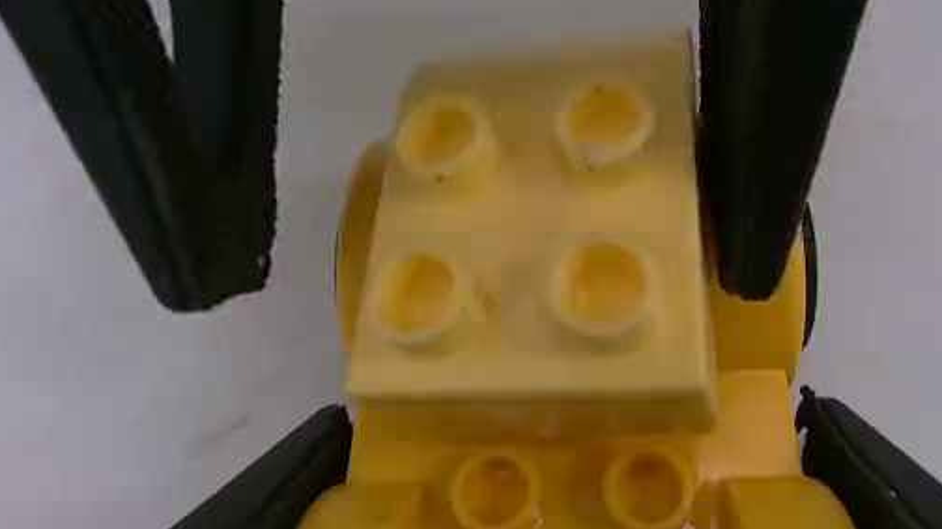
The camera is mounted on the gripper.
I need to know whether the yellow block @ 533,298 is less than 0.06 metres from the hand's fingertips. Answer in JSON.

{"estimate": true}

